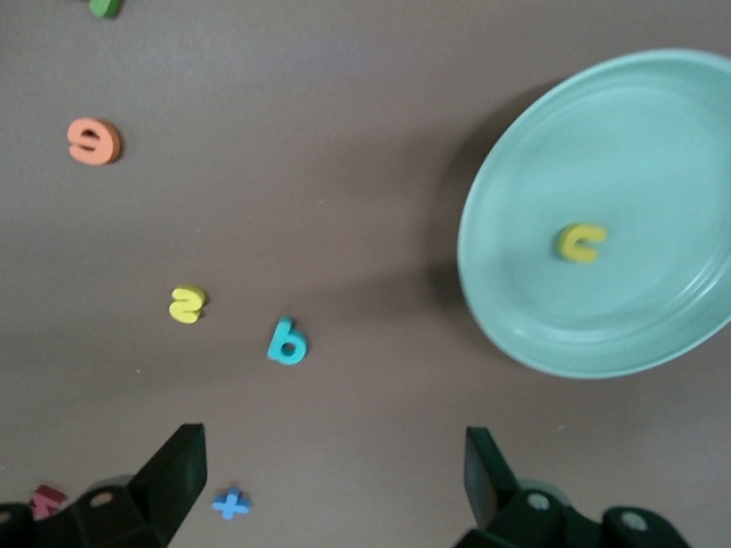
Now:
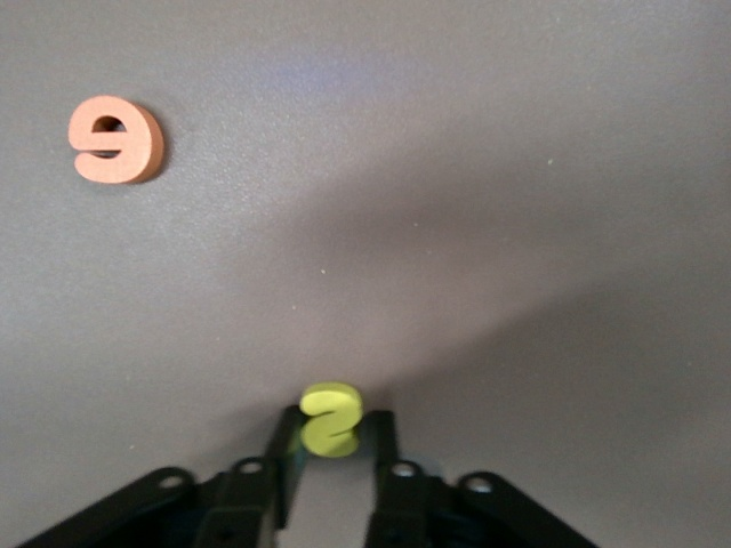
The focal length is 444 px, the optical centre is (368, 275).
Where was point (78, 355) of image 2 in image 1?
[59, 245]
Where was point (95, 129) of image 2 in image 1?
[82, 135]
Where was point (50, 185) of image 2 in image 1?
[52, 153]
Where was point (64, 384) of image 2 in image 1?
[50, 259]
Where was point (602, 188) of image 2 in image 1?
[346, 218]
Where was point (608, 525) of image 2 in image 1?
[331, 380]
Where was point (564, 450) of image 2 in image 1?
[314, 340]
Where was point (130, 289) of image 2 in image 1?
[93, 217]
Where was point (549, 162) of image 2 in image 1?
[322, 200]
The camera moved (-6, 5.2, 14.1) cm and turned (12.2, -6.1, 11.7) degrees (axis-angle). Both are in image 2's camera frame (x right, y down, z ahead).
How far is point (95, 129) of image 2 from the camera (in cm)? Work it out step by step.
Same point in image 1: (82, 135)
Lens distortion: small
Corrected for the turn = (82, 135) rotated by (-12.2, 6.1, -11.7) degrees = (141, 289)
Shift in y = 289 − 129 = 160 px
Pixels from centre = 289 − 275 = 14 px
Depth = (focal length × move down − pixels from centre × move ahead) / shift = (444 × 5.2 − 14 × 14.1) / 160 = (2308.8 − 197.4) / 160 = 2111.4 / 160 = 13.2 cm
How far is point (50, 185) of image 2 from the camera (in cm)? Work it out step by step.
Same point in image 1: (52, 153)
Lens distortion: small
Corrected for the turn = (52, 153) rotated by (-12.2, 6.1, -11.7) degrees = (116, 310)
Shift in y = 310 − 185 = 125 px
Pixels from centre = 310 − 275 = 35 px
Depth = (focal length × move down − pixels from centre × move ahead) / shift = (444 × 5.2 − 35 × 14.1) / 125 = (2308.8 − 493.5) / 125 = 1815.3 / 125 = 14.5 cm
